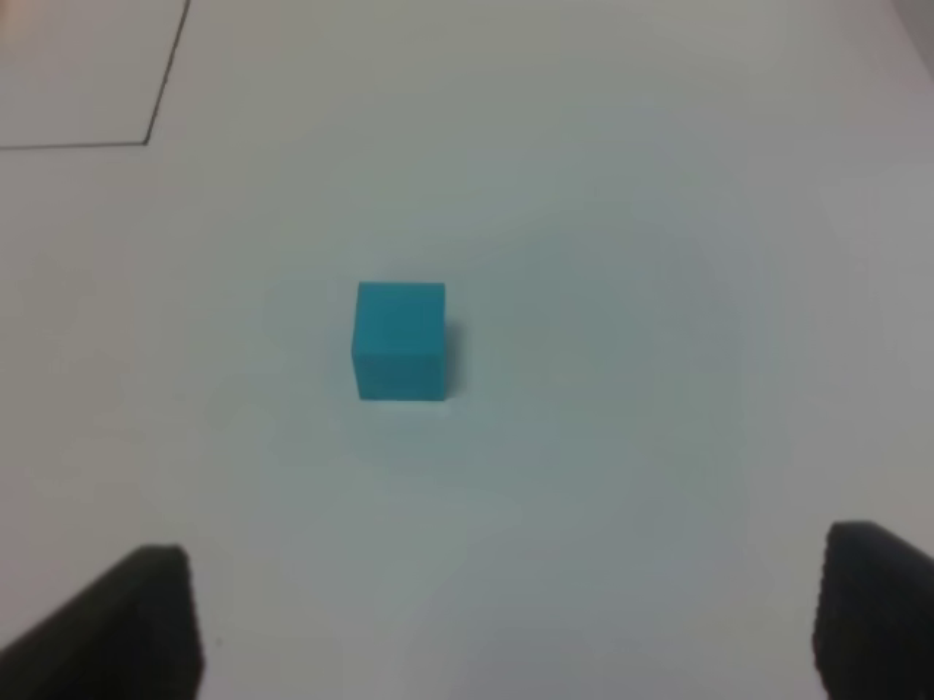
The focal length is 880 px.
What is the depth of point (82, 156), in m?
0.50
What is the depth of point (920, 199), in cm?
46.3
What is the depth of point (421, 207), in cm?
47.1
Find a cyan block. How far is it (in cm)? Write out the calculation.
Location: (397, 353)
Edge pixels: (399, 283), (399, 400)
Apparent size = 400 - 283 = 117 px
Physical size: about 5.1 cm
Depth = focal length * physical size / apparent size = 880 * 5.1 / 117 = 38.4 cm
